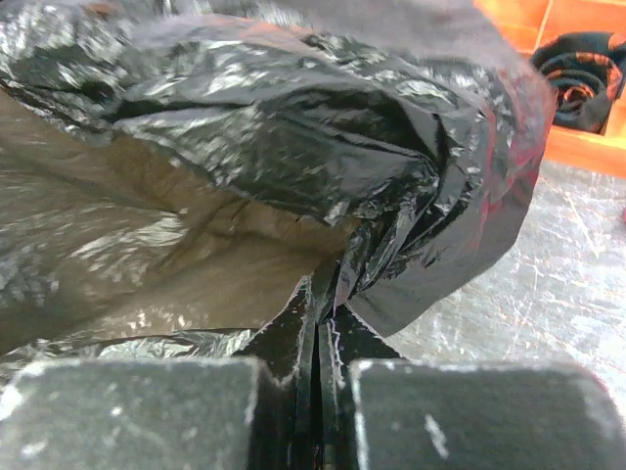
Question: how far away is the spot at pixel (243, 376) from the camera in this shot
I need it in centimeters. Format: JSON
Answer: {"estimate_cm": 3.4}

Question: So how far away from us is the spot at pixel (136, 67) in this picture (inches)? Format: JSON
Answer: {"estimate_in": 4.9}

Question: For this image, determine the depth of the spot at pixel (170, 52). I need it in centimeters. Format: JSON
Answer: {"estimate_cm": 12.0}

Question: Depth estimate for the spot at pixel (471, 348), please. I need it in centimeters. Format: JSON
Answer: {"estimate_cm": 37.9}

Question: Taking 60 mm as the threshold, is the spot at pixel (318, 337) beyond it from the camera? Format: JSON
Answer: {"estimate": true}

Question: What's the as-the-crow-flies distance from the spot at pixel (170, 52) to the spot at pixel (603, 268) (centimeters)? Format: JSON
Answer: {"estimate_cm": 41.5}

